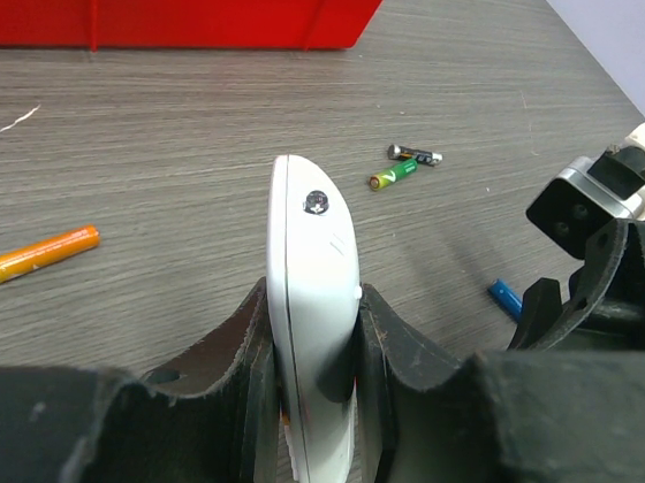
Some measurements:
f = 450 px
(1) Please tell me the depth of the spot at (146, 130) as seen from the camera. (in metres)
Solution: Close to 0.252 metres.
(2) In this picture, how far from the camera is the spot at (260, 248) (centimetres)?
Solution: The depth is 24.2 centimetres.
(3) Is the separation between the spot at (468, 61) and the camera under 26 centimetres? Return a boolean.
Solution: false
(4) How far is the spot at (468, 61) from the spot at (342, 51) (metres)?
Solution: My estimate is 0.156 metres.
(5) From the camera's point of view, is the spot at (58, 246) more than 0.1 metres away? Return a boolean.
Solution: true
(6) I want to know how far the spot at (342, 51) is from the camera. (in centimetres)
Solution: It's roughly 36.8 centimetres from the lens.
